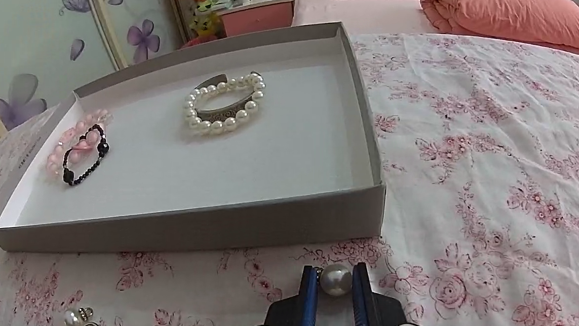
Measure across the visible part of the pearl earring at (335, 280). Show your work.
True span: about 1.4 cm
Edge pixels: (334, 297), (337, 264)
Span in pixels = sqrt((337 - 334)^2 + (297 - 264)^2) = 33 px
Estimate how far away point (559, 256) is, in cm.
12.3
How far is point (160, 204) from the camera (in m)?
0.164
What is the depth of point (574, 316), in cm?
10.2
